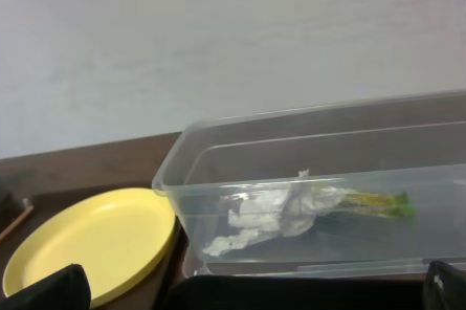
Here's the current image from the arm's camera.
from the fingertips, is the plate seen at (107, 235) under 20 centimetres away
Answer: No
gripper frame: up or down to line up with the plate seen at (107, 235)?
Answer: Down
